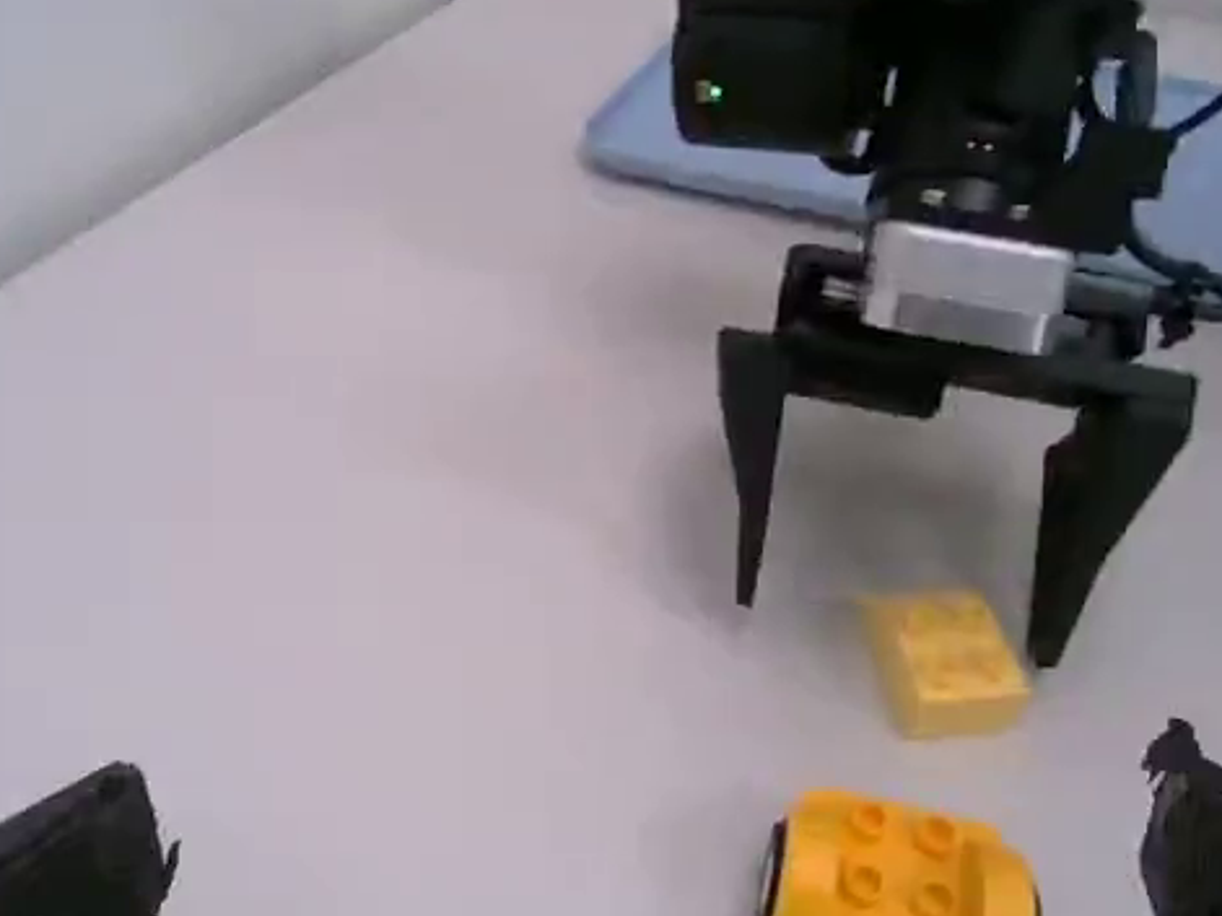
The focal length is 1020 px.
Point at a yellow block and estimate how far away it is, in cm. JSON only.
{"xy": [953, 678], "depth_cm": 28.1}
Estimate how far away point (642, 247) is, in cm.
48.0
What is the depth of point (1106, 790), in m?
0.28
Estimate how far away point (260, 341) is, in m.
0.41
